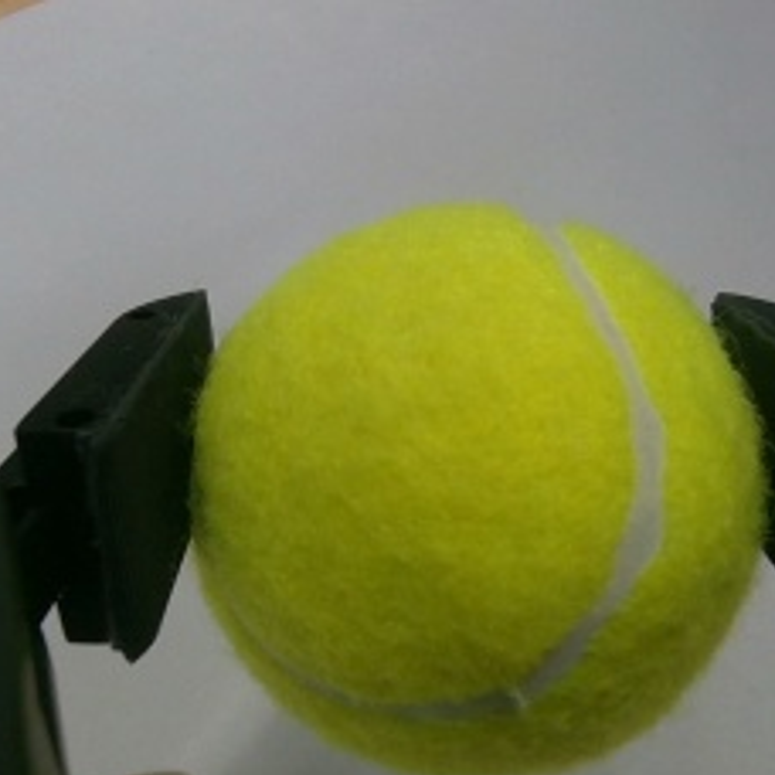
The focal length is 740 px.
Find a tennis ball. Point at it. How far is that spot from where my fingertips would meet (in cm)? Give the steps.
Where the fingertips would meet: pixel (443, 376), depth ≈ 10.8 cm
Tennis ball: pixel (484, 484), depth ≈ 7.3 cm
Ahead = object depth - fingertip depth = 7.3 - 10.8 = -3.5 cm
Right of the fingertips ≈ 0.3 cm
Down from the fingertips ≈ 1.2 cm
Distance = √(ahead² + right² + down²) = √((-3.5)² + 0.3² + 1.2²) = 3.7 cm
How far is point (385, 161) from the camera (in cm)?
26.1
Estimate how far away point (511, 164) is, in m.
0.268
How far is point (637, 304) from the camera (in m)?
0.082
